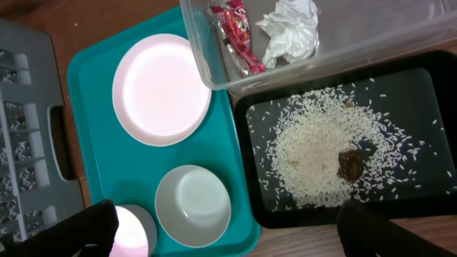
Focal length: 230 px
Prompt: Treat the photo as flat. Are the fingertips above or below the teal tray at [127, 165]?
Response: below

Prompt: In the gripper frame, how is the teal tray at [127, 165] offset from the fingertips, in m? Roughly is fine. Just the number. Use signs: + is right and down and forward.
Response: (-0.18, 0.17, 0.28)

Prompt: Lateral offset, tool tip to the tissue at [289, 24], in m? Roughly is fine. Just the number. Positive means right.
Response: 0.08

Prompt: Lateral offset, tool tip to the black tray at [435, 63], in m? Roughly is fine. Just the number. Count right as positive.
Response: 0.25

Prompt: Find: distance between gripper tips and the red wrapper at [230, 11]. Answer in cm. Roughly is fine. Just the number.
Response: 33

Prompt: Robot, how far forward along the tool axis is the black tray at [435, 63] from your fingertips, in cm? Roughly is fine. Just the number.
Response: 22

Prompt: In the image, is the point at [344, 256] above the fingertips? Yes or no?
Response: no

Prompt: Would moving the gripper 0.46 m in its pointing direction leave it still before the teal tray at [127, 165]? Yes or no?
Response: no

